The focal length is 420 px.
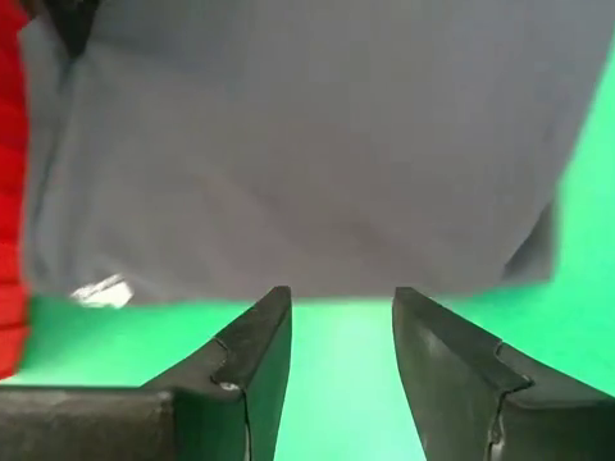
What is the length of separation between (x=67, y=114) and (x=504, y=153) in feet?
0.849

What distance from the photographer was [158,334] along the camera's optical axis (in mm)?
248

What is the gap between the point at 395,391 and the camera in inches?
7.62

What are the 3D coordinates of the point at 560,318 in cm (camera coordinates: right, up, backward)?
(10.4, -3.6, -17.2)

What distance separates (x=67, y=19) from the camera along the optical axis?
232 millimetres

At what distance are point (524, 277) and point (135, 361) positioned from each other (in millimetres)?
223

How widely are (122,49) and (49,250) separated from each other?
0.138 meters

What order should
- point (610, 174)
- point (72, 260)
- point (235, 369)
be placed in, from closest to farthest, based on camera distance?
point (235, 369) < point (610, 174) < point (72, 260)

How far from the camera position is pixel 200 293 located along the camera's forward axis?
0.751ft

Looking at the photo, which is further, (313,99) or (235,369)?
(313,99)

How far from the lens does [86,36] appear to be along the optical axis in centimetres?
26.2

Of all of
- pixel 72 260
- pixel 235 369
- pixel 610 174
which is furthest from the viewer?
pixel 72 260

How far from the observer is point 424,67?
19.7cm

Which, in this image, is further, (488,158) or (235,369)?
(488,158)

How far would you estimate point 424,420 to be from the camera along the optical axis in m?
0.084

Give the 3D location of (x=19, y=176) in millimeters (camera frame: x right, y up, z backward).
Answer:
(-200, 38, -279)

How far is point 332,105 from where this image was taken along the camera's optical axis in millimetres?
212

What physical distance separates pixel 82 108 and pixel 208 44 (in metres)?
0.093

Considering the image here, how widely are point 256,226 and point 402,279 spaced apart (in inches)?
3.18

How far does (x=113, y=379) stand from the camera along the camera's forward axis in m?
0.260

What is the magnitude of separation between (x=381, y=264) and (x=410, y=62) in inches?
3.84

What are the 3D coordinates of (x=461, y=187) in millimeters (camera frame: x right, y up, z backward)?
(69, 19, -188)

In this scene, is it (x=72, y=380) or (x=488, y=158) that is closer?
(x=488, y=158)
